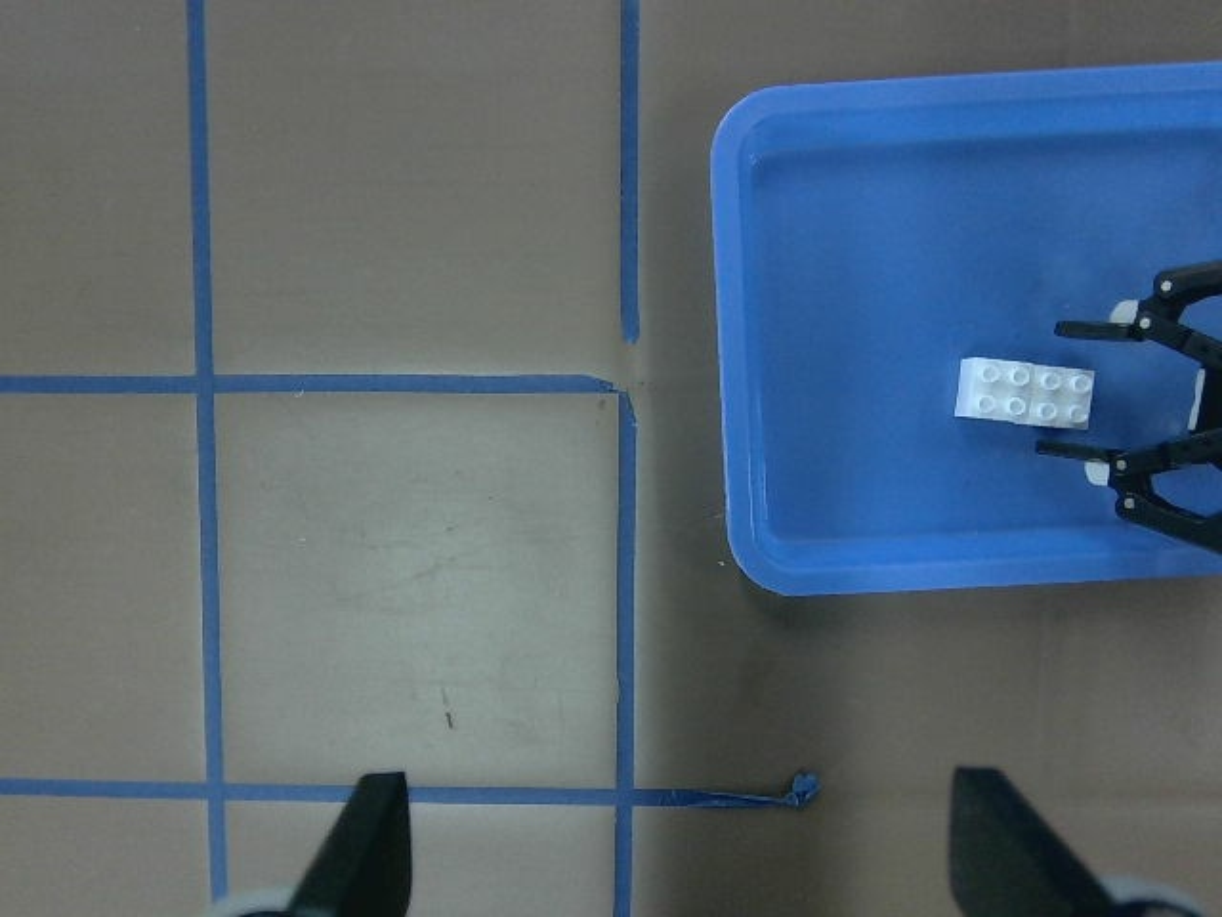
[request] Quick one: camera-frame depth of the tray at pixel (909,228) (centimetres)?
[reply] around 48.8 cm
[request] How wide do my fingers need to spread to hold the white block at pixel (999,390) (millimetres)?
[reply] around 32 mm
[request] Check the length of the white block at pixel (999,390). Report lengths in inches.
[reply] around 2.7 in
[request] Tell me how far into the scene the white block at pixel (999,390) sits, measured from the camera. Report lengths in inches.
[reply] around 18.7 in
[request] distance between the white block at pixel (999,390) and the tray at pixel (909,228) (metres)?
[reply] around 0.102 m
